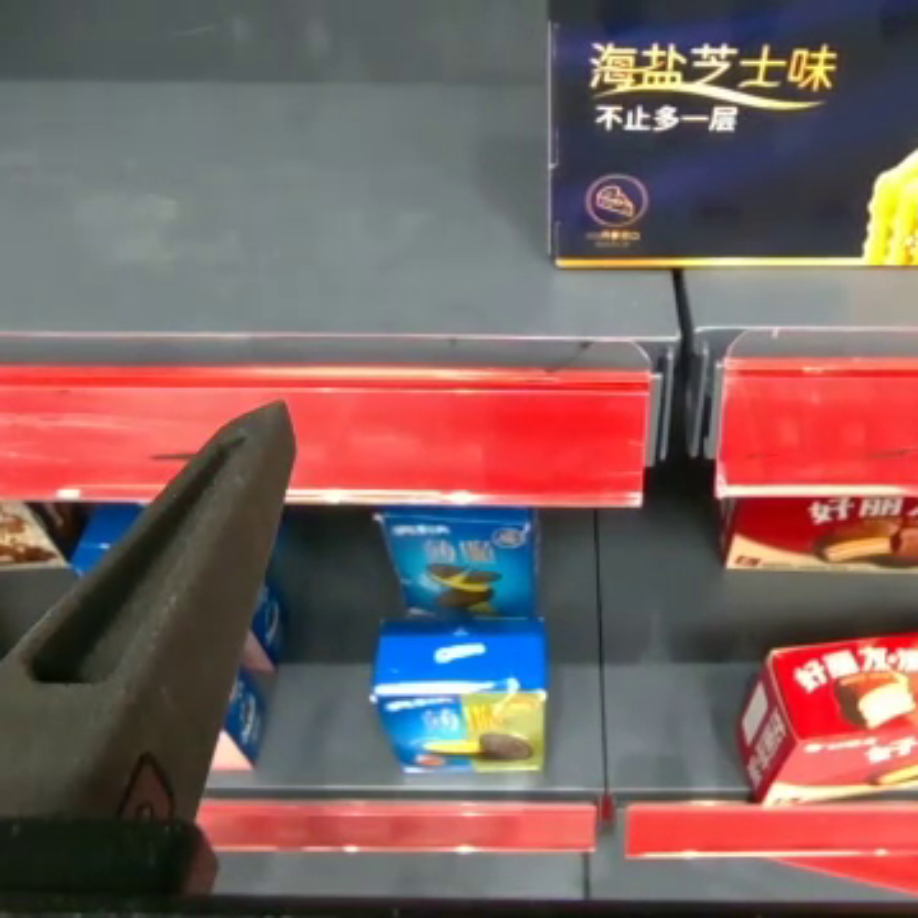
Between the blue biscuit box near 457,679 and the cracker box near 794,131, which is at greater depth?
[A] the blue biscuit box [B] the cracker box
A
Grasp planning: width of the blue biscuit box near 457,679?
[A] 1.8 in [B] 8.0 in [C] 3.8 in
C
